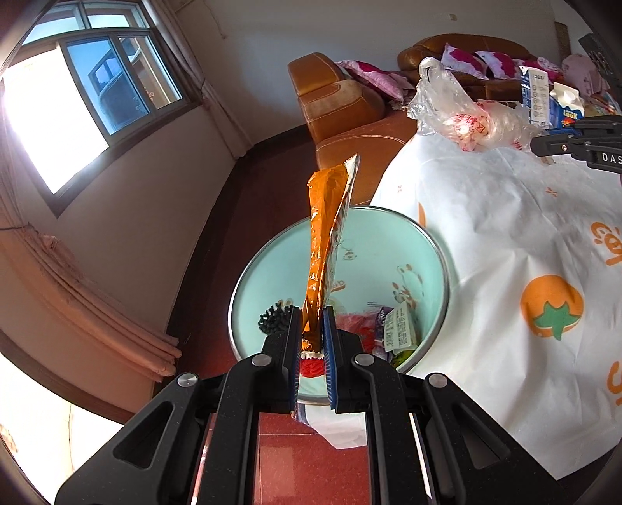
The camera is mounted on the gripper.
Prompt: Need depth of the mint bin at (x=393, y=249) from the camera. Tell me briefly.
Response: About 291 millimeters from the camera.

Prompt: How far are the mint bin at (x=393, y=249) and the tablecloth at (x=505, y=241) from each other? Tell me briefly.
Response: Straight line: 152 millimeters.

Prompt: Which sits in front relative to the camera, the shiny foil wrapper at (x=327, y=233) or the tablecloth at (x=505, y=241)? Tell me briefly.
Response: The shiny foil wrapper, it seems.

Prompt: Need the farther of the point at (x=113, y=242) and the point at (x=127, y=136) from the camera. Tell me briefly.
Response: The point at (x=127, y=136) is further.

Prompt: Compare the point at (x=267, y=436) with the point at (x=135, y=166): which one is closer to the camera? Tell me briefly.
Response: It's the point at (x=267, y=436).

